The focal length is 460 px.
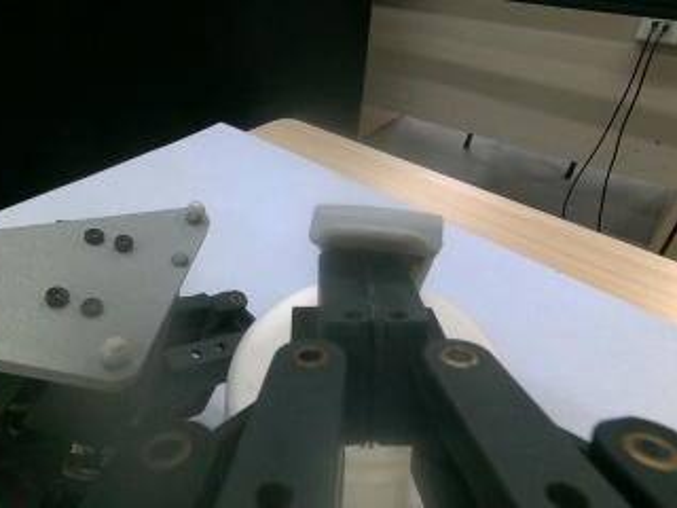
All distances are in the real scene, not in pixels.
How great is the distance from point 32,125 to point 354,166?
506mm

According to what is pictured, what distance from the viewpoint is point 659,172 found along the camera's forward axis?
1260 mm

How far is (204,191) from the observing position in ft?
1.377

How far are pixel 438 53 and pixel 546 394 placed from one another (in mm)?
1339

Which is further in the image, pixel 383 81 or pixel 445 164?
pixel 445 164

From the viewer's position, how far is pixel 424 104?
4.954 feet

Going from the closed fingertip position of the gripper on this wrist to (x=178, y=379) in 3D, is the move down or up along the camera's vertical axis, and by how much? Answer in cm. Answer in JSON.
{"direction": "down", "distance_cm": 3.7}

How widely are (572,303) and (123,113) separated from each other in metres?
0.737

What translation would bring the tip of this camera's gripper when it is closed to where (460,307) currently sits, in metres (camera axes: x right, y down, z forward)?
(0.078, 0.030, 0.198)

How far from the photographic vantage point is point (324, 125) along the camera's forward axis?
1258 millimetres

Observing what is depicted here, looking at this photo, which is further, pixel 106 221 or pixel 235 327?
pixel 235 327

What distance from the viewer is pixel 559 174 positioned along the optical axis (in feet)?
5.761

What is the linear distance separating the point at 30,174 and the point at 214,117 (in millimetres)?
360

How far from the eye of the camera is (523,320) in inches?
11.90

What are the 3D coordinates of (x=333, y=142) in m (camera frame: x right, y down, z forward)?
(-0.007, -0.131, 0.542)

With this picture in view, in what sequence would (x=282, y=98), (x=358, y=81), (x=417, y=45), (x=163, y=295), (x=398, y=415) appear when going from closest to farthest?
(x=398, y=415), (x=163, y=295), (x=282, y=98), (x=358, y=81), (x=417, y=45)

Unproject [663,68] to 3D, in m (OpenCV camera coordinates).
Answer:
(0.773, -0.442, 1.130)

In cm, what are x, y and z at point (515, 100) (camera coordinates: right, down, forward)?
(50.8, -44.3, 135.0)

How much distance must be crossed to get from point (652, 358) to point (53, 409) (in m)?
0.308

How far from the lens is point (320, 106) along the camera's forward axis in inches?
46.87

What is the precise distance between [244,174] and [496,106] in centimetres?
115.6

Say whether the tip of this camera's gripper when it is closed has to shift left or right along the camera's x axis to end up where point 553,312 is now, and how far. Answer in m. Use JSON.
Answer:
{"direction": "right", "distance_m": 0.137}

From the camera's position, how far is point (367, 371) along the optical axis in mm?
82

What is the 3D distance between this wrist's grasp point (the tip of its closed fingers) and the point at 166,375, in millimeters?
82

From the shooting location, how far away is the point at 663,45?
1106 millimetres

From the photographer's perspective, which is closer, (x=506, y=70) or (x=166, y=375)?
(x=166, y=375)

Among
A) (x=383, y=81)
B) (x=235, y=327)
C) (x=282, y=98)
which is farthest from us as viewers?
(x=383, y=81)
